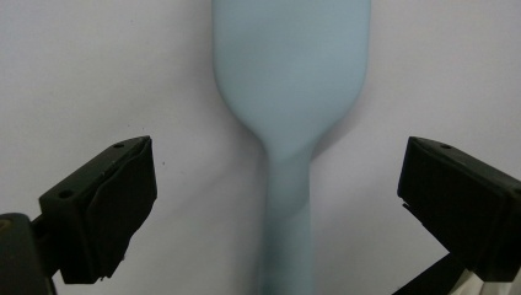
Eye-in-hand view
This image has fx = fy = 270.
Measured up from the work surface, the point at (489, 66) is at 0.0 centimeters.
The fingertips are 4.6 centimeters off the work surface.
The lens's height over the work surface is 15.6 centimeters.
